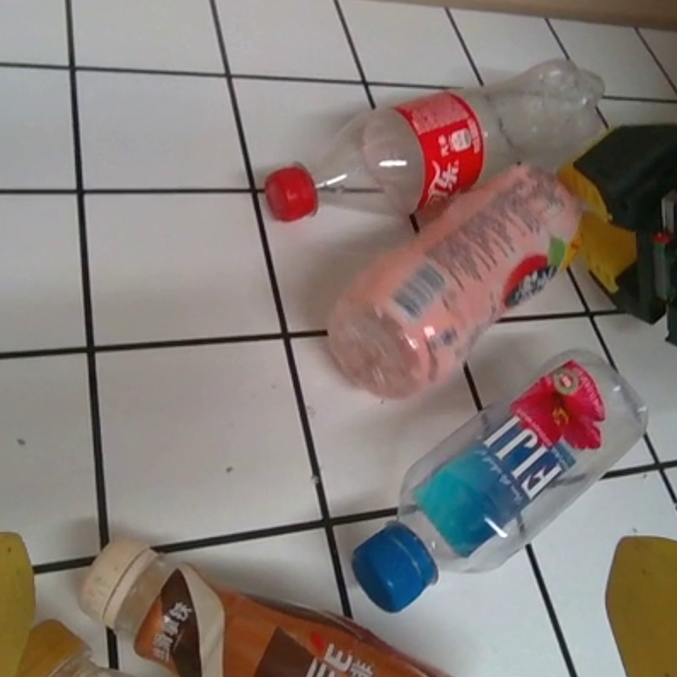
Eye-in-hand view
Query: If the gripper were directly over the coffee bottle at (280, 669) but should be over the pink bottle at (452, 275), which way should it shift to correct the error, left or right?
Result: Right.
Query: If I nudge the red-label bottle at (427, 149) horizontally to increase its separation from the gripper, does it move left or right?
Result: Right.
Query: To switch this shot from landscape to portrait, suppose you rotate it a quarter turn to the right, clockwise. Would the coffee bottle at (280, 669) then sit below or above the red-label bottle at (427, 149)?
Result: Above.
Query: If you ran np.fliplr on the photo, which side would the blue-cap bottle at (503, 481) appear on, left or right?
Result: Left.
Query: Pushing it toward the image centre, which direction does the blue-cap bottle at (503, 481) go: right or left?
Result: Left.
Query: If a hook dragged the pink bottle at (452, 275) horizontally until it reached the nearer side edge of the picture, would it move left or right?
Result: Right.
